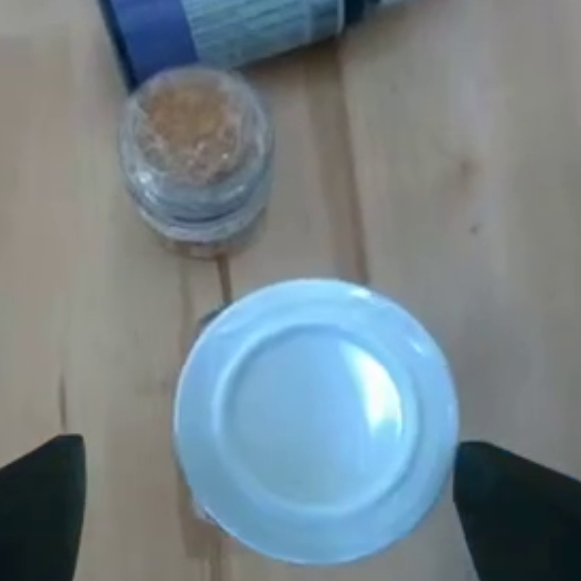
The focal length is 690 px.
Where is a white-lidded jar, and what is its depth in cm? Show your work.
Pixel: (315, 419)
Endpoints: (316, 278), (316, 564)
Span in the image = 564 - 278 = 286 px
Physical span: about 4.5 cm
Depth = focal length * physical span / span in the image = 690 * 4.5 / 286 = 10.9 cm
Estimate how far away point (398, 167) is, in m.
0.220
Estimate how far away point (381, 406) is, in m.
0.107
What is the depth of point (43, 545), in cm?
8.8
